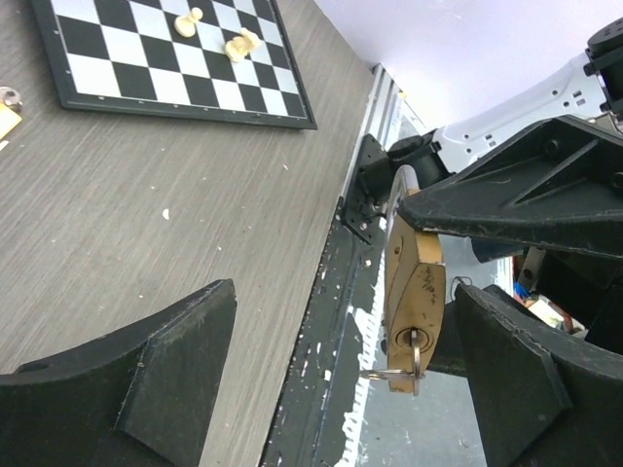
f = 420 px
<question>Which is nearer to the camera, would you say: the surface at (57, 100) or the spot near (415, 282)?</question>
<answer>spot near (415, 282)</answer>
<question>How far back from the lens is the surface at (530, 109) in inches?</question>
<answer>18.5</answer>
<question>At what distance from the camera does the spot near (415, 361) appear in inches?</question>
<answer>5.8</answer>
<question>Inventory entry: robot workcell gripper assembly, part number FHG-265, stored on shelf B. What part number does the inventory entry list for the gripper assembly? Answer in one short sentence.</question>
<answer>The listed part number is FHG-265.</answer>
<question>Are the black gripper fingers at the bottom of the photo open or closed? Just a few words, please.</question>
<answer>Open, spread apart</answer>
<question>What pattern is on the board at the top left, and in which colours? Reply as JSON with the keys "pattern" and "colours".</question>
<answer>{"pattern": "checkered", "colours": ["black", "white"]}</answer>
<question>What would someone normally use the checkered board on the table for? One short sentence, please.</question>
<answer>It is normally used for playing board games such as chess.</answer>
